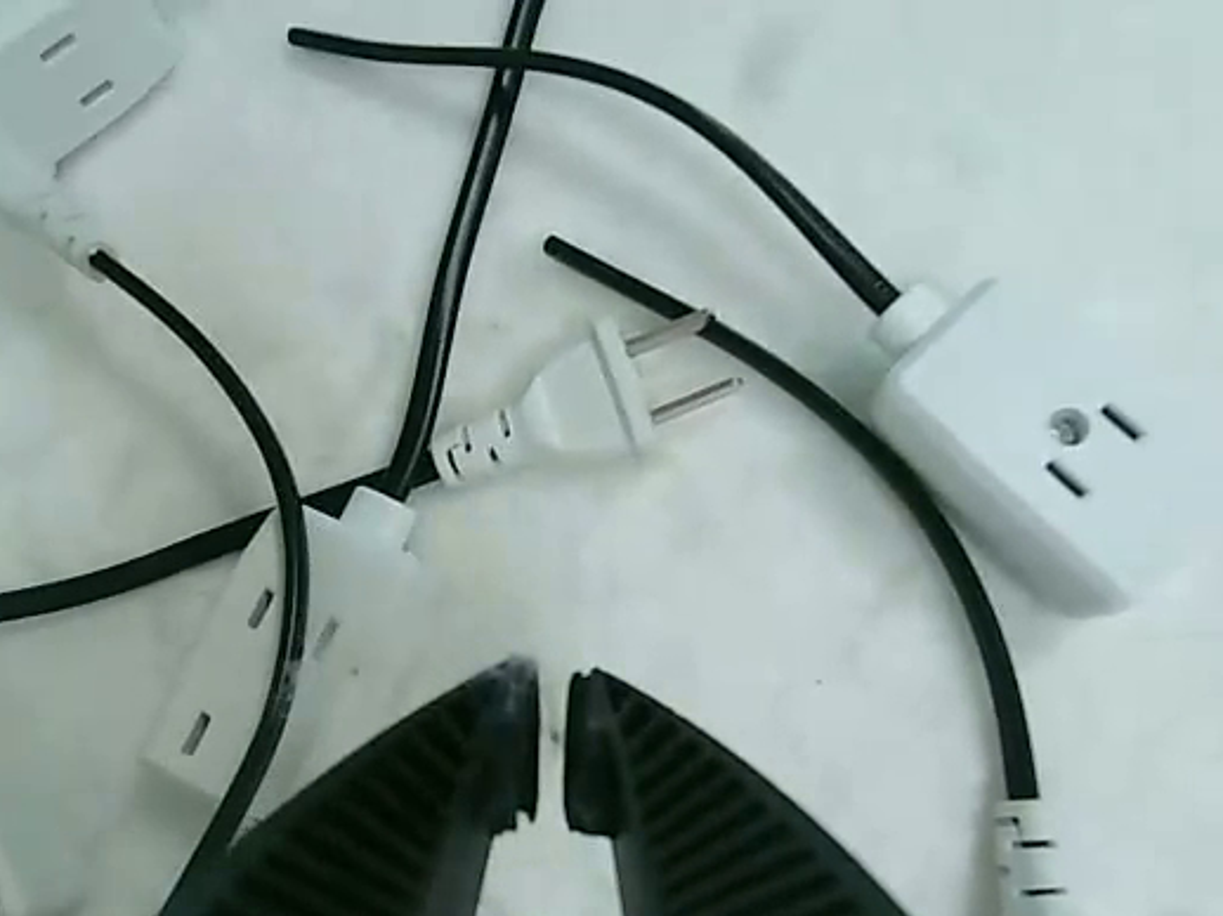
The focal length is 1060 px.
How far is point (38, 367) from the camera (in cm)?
20.0
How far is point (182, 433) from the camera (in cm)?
19.4
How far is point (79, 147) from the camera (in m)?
0.21
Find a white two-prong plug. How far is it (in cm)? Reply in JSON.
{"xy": [584, 411], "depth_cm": 17.4}
